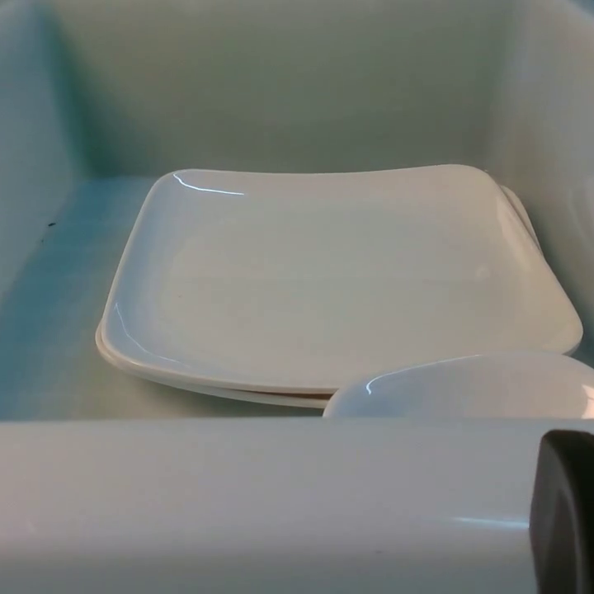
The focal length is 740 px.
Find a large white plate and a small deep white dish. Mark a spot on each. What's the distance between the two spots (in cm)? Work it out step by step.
Large white plate: at (305, 281), depth ≈ 44.8 cm
Small deep white dish: at (506, 384), depth ≈ 32.0 cm
Offset in the image plane ≈ 9.9 cm
Depth offset = 44.8 - 32.0 = 12.8 cm
Total distance = sqrt(offset in the image plane^2 + depth offset^2) = sqrt(9.9^2 + 12.8^2) = 16.2 cm
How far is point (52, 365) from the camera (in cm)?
40.7
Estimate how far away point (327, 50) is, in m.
0.537
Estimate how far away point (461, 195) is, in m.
0.522
